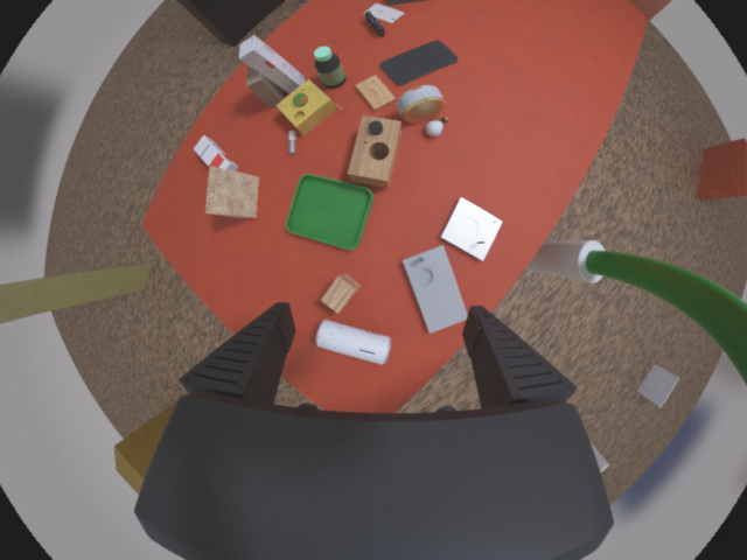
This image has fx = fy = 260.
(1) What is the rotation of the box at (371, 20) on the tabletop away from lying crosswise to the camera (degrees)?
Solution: 66
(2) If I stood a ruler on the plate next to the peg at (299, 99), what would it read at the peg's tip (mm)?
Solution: 7
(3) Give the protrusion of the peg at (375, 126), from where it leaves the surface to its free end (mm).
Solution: 12
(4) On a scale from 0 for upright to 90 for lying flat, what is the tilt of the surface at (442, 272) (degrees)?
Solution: 90
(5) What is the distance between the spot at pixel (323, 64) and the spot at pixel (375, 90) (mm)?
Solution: 116
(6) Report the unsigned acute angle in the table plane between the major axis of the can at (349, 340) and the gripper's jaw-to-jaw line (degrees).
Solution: 13
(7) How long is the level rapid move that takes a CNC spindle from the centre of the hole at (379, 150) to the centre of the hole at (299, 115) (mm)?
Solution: 179
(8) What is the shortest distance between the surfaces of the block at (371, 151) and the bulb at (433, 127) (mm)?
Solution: 46
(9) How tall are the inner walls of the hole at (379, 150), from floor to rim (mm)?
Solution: 48
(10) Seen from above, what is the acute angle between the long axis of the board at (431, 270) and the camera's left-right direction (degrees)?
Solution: 68
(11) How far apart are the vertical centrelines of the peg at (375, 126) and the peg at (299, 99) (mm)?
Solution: 171
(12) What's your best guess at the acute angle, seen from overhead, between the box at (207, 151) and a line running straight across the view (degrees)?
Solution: 44
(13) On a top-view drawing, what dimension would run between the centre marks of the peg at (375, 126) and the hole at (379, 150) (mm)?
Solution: 42
